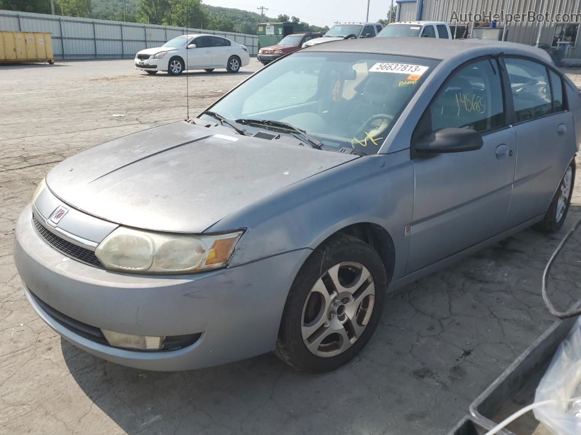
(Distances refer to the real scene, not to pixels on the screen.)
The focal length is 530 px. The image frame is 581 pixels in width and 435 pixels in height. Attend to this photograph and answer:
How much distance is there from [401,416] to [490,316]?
120 cm

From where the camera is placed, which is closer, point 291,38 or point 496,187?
point 496,187

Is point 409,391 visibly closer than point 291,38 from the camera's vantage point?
Yes

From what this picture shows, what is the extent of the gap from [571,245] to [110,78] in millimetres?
16766

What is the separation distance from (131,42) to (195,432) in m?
39.5

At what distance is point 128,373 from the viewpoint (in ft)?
8.81

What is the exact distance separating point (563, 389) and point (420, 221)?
1.18 m

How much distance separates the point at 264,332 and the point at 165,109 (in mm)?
9683

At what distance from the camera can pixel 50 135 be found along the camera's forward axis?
8.28 meters

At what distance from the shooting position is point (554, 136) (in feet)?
13.2

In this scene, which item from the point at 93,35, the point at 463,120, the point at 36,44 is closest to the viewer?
the point at 463,120

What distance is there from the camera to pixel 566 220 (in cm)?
502

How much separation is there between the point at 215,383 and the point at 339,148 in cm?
139

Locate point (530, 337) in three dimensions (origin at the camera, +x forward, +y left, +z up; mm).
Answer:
(3063, -1386, -696)

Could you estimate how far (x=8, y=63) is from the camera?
24722 millimetres

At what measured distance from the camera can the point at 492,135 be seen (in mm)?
3450

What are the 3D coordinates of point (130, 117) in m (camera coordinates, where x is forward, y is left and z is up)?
(10.07, 3.04, 1.90)

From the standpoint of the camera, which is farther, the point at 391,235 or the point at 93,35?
the point at 93,35

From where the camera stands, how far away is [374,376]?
2684mm

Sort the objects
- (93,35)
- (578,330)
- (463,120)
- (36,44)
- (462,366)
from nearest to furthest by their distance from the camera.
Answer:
(578,330)
(462,366)
(463,120)
(36,44)
(93,35)

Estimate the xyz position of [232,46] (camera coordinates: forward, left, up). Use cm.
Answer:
(2230, 245, 719)

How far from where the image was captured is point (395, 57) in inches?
132

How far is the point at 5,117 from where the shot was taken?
9672mm
